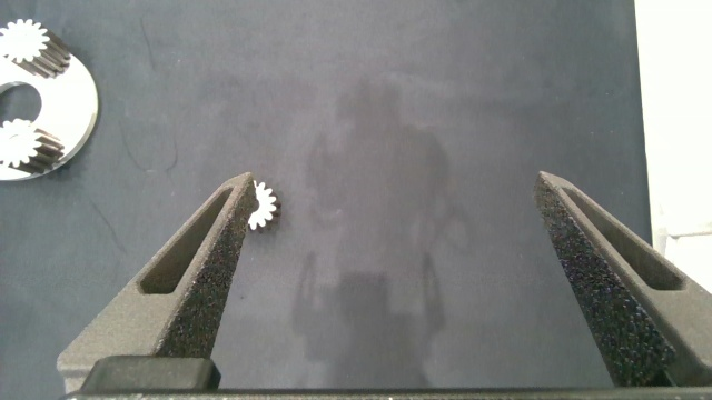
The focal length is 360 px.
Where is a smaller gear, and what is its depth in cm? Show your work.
Pixel: (33, 48)
Opposite edges: (22, 66), (45, 27)
Size in the image = √((45 - 22)² + (66 - 27)²) = 45 px
Physical size ≈ 4.1 cm
Depth = focal length × physical size / size in the image = 360 × 4.1 / 45 = 32.8 cm
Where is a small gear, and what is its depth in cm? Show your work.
Pixel: (30, 149)
Opposite edges: (31, 123), (31, 172)
Size in the image = 172 - 123 = 49 px
Physical size ≈ 4.2 cm
Depth = focal length × physical size / size in the image = 360 × 4.2 / 49 = 30.9 cm
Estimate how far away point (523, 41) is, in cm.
37.6
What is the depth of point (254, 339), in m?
0.314
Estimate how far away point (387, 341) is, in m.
0.319
